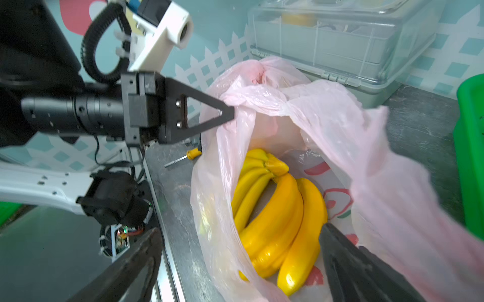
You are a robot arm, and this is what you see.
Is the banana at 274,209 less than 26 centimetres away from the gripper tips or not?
yes
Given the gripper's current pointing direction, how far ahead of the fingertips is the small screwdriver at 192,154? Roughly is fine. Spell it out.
thirty-seven centimetres
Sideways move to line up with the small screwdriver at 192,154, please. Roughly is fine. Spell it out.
fourteen centimetres to the left
